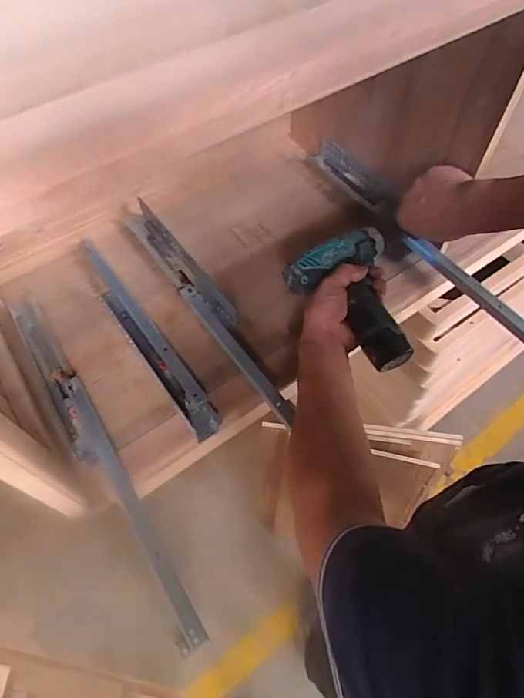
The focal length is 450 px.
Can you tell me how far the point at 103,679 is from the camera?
3.498ft

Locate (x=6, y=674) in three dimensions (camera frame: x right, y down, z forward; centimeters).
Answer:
(-35.1, 44.7, 62.0)

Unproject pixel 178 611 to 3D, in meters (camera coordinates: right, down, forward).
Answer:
(-0.080, 0.252, 0.434)

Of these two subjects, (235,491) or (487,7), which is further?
(235,491)

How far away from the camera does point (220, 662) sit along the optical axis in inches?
49.47

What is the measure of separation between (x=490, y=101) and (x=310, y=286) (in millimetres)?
288

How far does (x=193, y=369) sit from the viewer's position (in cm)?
57.0

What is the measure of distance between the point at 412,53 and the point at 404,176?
37.8cm

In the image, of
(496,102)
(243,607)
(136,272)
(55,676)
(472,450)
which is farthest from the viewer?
(472,450)

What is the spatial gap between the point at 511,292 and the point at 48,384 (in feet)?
2.642

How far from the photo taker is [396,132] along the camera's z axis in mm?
684

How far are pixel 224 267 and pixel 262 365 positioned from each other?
178 mm

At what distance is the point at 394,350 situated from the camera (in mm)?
532

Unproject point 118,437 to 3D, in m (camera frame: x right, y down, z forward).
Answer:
(-0.170, 0.105, 0.535)

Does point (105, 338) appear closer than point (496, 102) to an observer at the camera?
No

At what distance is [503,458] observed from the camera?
1.575 metres

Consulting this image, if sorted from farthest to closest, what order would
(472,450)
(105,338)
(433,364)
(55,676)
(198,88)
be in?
1. (472,450)
2. (55,676)
3. (433,364)
4. (105,338)
5. (198,88)

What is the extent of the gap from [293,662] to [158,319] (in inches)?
45.43

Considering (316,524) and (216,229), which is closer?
(316,524)

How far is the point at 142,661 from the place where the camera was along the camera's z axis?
1338 mm

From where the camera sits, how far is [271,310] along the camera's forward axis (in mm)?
635

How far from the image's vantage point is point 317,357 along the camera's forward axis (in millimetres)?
518

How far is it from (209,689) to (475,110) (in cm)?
143.2
